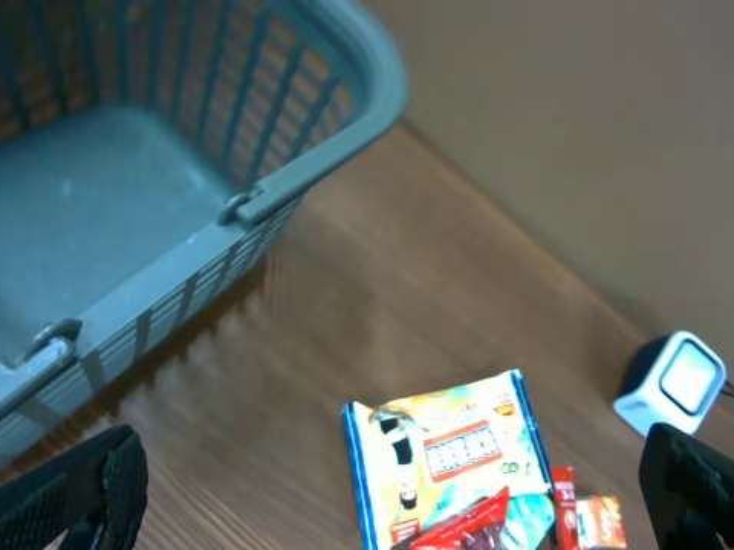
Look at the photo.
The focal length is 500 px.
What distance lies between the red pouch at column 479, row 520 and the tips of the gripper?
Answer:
Something like 16.0 inches.
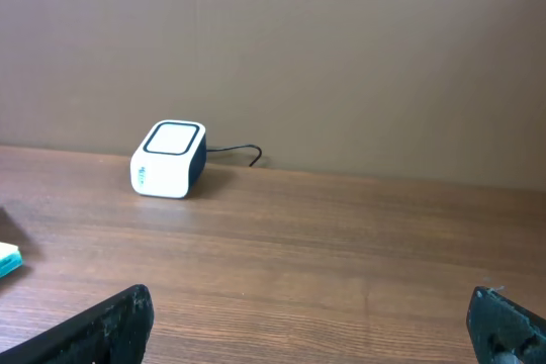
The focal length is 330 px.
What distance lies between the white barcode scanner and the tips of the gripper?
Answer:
Something like 17.7 inches.
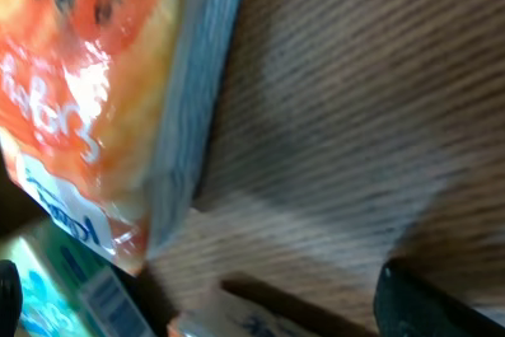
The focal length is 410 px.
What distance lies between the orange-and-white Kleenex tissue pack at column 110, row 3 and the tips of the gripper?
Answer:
Something like 2.5 inches.
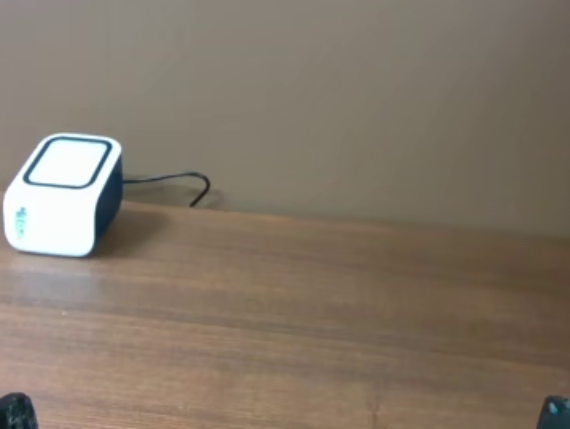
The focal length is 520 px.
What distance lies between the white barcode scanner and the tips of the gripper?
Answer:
Something like 17.7 inches.
